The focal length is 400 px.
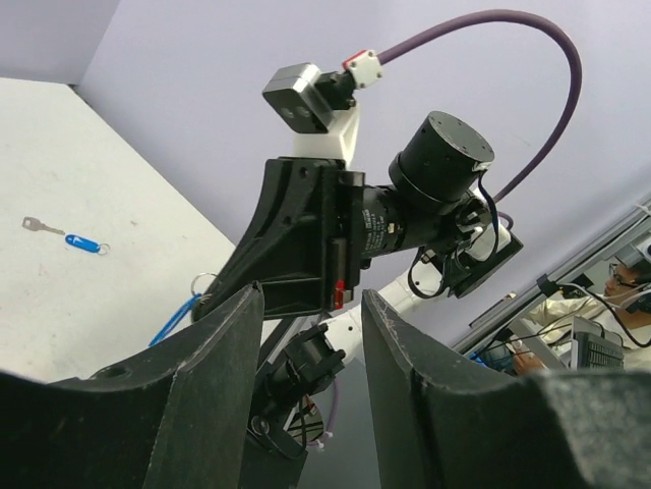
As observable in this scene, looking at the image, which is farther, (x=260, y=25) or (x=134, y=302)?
(x=260, y=25)

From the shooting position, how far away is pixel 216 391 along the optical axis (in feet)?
0.296

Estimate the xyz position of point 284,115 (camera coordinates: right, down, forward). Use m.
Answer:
(-0.026, -0.089, 0.267)

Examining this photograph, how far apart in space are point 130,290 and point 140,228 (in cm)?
15.2

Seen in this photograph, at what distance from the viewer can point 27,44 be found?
0.757 m

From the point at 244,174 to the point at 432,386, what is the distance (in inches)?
33.58

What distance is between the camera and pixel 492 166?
73.1 centimetres

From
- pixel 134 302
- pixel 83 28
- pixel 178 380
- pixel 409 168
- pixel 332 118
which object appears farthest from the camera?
pixel 83 28

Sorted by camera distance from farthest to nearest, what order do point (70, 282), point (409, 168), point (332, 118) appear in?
point (70, 282) > point (409, 168) > point (332, 118)

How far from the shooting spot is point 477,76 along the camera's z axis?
0.703 m

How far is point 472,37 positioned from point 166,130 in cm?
65.1

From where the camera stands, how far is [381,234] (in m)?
0.285

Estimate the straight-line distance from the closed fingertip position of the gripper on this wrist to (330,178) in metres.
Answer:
0.113

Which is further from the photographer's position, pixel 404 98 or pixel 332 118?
pixel 404 98

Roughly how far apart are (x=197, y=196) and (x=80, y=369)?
51.7cm

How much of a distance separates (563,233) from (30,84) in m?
1.062

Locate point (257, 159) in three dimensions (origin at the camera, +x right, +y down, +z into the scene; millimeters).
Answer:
(-140, -192, 856)

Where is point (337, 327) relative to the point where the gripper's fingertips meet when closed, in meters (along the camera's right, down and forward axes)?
(0.025, 0.096, 0.432)

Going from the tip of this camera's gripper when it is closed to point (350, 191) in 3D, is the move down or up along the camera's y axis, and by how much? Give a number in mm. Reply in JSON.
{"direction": "up", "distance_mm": 53}

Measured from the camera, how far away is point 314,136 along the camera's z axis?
26.8cm

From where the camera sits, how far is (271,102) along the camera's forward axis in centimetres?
26.3

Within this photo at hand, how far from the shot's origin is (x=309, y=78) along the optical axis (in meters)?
0.239

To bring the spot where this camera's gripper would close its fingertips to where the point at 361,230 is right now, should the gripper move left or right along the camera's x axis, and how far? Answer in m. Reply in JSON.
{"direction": "right", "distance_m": 0.030}

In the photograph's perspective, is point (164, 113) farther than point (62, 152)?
Yes

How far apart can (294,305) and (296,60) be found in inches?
25.84

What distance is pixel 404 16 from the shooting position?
2.329 feet

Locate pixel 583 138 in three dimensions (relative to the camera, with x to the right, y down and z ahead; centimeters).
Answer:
(44.6, -19.0, 67.8)
